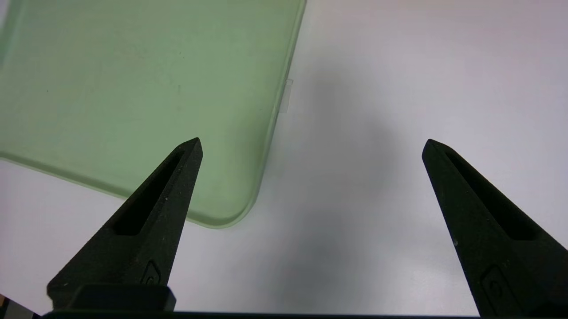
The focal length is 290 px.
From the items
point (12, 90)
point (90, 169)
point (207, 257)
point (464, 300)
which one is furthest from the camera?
point (12, 90)

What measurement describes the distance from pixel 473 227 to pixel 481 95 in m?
0.171

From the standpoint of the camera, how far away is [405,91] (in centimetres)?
22.7

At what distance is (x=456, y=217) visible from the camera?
9.4cm

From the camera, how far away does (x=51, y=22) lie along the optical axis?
34.7 cm

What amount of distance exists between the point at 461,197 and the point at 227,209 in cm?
19.6

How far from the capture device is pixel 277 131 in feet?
0.825

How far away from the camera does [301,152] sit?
243mm

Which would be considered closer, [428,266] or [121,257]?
[121,257]

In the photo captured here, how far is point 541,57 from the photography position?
0.674 ft

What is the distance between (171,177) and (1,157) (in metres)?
0.387

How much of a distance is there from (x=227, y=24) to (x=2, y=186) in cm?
32.5

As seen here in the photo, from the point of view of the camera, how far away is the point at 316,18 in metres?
0.257

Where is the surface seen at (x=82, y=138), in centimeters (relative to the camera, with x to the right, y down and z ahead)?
(-22.0, -2.4, 30.8)

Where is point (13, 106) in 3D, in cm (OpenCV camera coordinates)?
(-32.9, -6.7, 34.4)

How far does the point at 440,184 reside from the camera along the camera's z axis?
0.105 m

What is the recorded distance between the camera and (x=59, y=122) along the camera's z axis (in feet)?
1.052

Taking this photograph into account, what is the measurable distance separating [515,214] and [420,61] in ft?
0.595

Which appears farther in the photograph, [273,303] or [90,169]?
[90,169]

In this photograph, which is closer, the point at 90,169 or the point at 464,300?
the point at 464,300

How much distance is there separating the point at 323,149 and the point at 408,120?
0.069m

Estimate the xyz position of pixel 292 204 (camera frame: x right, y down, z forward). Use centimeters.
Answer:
(0.5, 3.5, 23.9)

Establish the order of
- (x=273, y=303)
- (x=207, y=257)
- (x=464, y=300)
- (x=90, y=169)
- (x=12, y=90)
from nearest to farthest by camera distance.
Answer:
(x=464, y=300), (x=273, y=303), (x=207, y=257), (x=90, y=169), (x=12, y=90)
